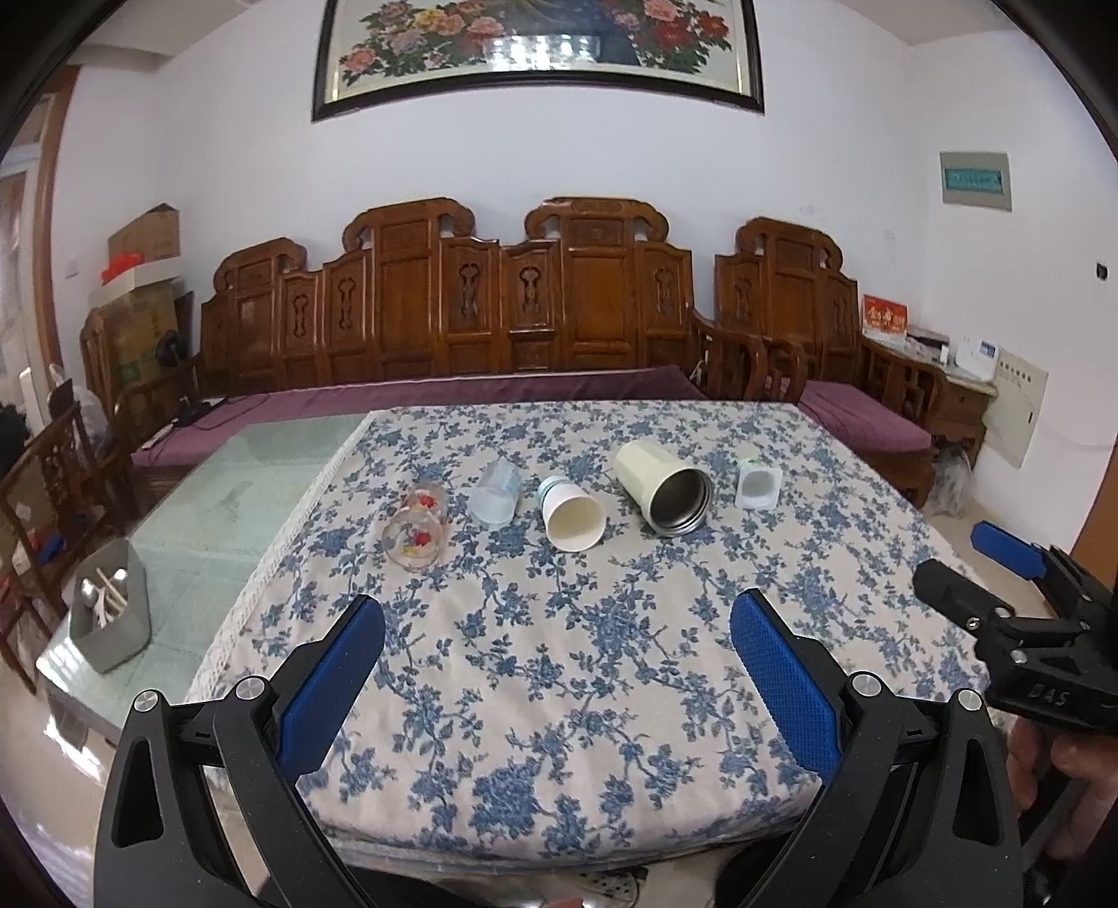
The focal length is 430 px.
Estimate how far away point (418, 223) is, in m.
1.32
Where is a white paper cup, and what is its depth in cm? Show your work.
Pixel: (572, 515)
Edge pixels: (543, 518), (601, 506)
Size in pixels = sqrt((601 - 543)^2 + (518 - 506)^2) = 59 px
True size: about 6.8 cm
Distance = focal length * true size / size in pixels = 430 * 6.8 / 59 = 49.6 cm
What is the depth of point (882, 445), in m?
1.03
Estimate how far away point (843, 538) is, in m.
0.49
